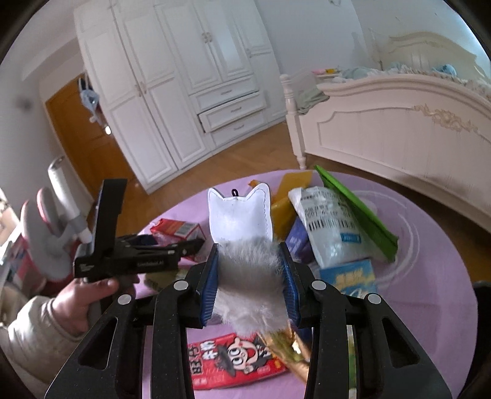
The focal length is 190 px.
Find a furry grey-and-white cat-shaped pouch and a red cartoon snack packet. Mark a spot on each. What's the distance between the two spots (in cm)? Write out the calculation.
Furry grey-and-white cat-shaped pouch: at (242, 221), depth ~ 12.9 cm
Red cartoon snack packet: at (233, 365), depth ~ 11.5 cm
Gap in the image plane ~ 12.2 cm
Depth gap = 12.9 - 11.5 = 1.4 cm
Straight-line distance = sqrt(gap in the image plane**2 + depth gap**2) = sqrt(12.2**2 + 1.4**2) = 12.3 cm
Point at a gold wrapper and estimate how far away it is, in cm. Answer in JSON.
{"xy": [288, 347], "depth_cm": 11.7}
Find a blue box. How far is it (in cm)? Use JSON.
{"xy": [349, 276], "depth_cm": 11.8}
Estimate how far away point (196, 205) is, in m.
0.365
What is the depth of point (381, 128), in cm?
69.2
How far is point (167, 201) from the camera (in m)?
1.725
